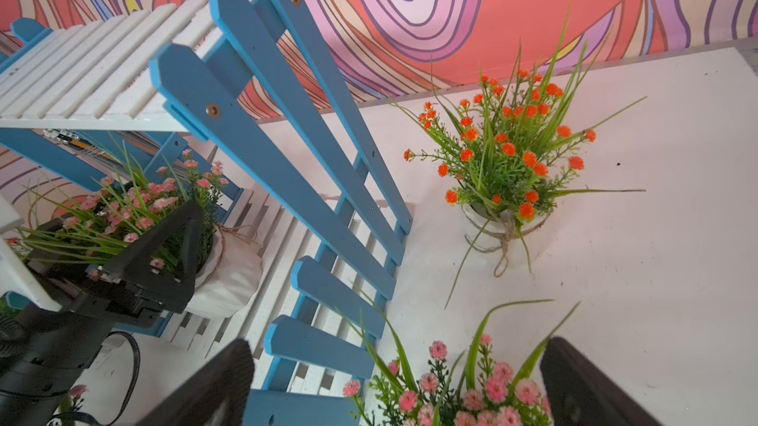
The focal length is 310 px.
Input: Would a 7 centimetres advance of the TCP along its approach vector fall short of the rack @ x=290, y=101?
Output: Yes.
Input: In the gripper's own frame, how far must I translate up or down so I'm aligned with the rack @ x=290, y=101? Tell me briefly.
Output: Go 4.6 centimetres up.
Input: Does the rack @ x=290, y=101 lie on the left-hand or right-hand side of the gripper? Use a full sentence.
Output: Compared with the jaws, the rack @ x=290, y=101 is off to the left.
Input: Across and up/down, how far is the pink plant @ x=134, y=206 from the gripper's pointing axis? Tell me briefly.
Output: It's 23.3 centimetres to the left and 5.0 centimetres down.
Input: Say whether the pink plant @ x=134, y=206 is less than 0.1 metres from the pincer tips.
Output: No.
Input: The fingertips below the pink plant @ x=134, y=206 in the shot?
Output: Yes.
